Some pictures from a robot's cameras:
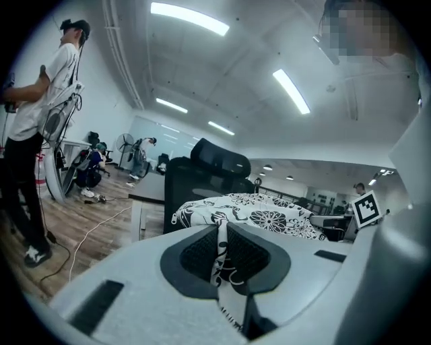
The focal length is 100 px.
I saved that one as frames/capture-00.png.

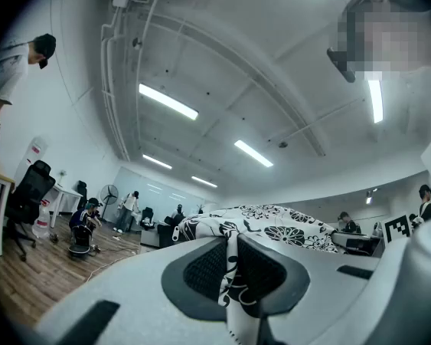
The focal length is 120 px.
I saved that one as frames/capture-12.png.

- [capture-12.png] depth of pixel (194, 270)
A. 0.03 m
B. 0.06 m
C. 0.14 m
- B
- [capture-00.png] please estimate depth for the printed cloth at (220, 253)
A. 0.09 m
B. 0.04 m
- A
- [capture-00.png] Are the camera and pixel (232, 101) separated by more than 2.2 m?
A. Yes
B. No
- A
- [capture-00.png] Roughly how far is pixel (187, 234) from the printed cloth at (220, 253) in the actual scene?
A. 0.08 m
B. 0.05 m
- B
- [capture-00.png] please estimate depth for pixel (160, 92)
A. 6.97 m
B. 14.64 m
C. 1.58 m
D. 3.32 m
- D
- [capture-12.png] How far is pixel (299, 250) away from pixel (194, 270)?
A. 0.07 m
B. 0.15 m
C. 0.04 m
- A
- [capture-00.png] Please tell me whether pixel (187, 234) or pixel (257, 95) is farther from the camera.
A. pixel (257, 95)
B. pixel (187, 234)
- A
